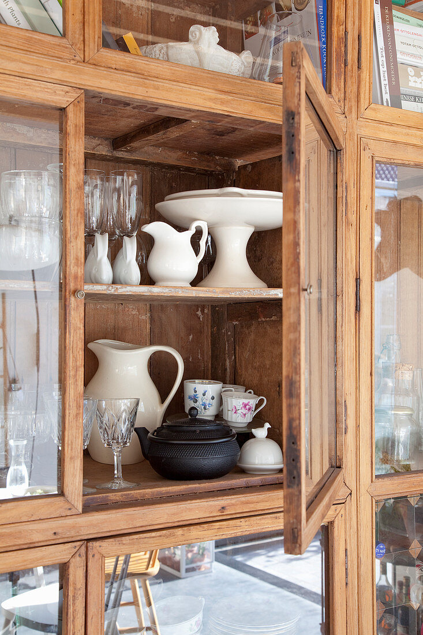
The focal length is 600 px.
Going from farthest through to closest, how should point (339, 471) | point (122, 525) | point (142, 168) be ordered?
1. point (142, 168)
2. point (339, 471)
3. point (122, 525)

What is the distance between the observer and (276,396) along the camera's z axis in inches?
58.7

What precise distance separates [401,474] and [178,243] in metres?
0.76

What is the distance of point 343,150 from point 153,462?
2.64 ft

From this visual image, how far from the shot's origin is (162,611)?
1.19 meters

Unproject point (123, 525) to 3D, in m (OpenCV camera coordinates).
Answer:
(-0.16, 0.38, 1.09)

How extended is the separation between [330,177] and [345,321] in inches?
12.7

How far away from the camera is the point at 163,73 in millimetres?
1146

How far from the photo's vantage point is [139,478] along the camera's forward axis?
126 centimetres

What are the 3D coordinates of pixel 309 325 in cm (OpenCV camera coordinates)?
(18, 1, 108)

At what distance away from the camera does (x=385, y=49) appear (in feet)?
4.68

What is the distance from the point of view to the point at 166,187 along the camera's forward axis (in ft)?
5.32

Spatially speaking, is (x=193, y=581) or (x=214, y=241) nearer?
(x=193, y=581)

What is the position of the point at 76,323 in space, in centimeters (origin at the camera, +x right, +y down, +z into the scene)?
(-24, 1, 106)

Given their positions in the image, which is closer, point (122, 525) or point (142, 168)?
point (122, 525)

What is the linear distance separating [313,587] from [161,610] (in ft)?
1.20

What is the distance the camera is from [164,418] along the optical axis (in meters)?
1.59

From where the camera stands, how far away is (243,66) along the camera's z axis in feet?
4.16

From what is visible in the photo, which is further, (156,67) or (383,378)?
(383,378)

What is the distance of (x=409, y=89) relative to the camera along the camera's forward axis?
1.47 metres

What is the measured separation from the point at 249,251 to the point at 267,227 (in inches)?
5.4

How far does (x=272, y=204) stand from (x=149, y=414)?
22.3 inches

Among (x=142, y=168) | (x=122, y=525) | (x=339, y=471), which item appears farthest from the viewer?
(x=142, y=168)
